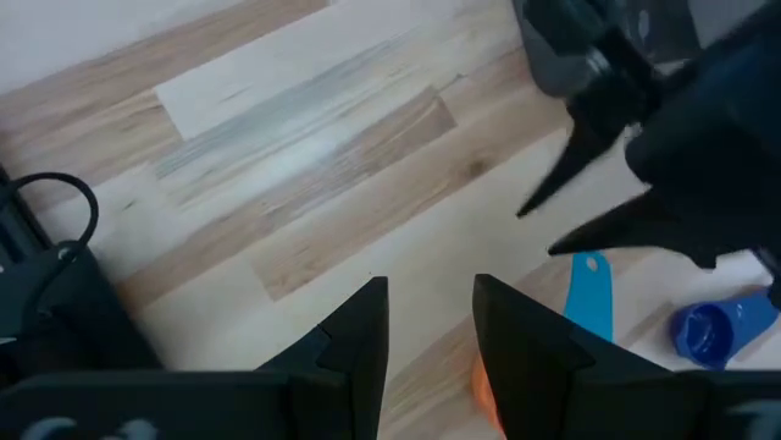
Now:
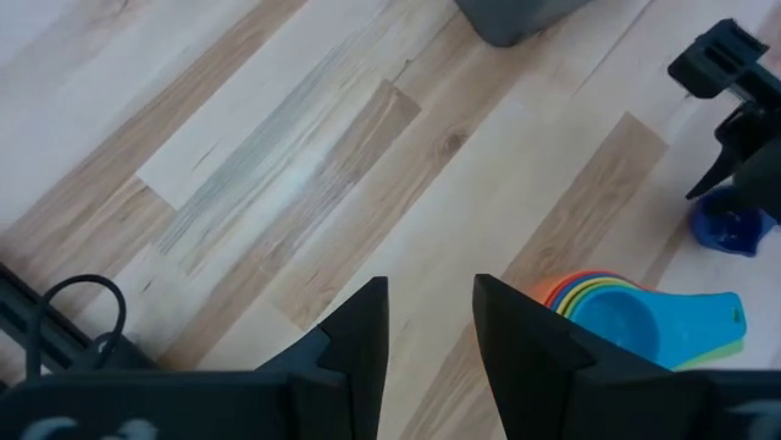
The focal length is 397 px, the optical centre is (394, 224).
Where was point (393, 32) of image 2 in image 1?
[455, 42]
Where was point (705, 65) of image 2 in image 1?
moved
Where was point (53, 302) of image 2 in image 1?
[22, 190]
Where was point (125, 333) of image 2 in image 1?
[90, 245]
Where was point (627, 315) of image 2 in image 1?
hidden
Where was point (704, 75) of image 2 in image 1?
moved
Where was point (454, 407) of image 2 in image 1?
[395, 420]
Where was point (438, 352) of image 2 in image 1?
[397, 363]
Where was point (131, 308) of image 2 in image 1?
[102, 223]
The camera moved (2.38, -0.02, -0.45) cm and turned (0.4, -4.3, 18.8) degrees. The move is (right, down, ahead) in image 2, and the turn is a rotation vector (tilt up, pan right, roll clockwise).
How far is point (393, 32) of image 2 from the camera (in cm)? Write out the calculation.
Same point in image 1: (455, 42)
Lens distortion: small
Corrected for the turn = (455, 42) rotated by (-0.4, 4.3, -18.8) degrees = (423, 29)
Disparity in x = 423 - 393 = 30 px
Pixels from centre = 423 - 394 = 29 px
Depth = (focal length × move right - pixels from centre × move ahead) / disparity = (397 × 2.38 - 29 × (-0.45)) / 30 = (944.86 - (-13.05)) / 30 = 957.91 / 30 = 31.9 cm
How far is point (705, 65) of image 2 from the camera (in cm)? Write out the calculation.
Same point in image 1: it moved, so can't triangulate
Estimated depth ≈ 23.3 cm
